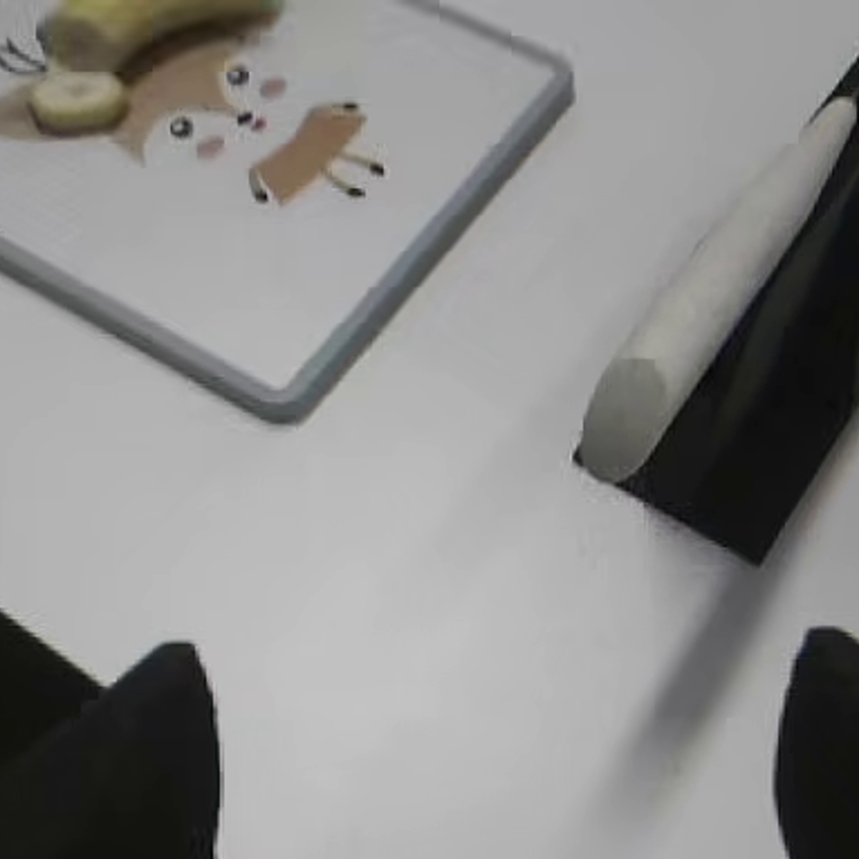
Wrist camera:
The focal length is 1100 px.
Q: To center the gripper on the banana @ (75, 102), go left or right?
A: Left
Q: Find the distance between the banana @ (75, 102) and the camera.
A: 46.6 cm
